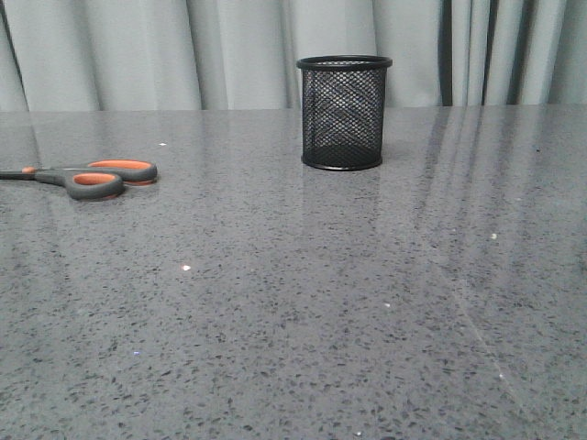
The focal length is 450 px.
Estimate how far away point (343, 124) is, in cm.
40.7
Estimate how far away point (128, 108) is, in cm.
73.7
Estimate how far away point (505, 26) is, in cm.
68.7
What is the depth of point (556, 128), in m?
0.78
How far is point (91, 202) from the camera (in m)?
0.36
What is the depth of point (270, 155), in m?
0.74
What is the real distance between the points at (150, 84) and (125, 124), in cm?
8.0
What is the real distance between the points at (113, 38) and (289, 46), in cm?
27.7
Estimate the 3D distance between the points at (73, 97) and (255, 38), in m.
0.29
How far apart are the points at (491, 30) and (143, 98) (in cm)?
56.3
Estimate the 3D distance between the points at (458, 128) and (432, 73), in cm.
9.7
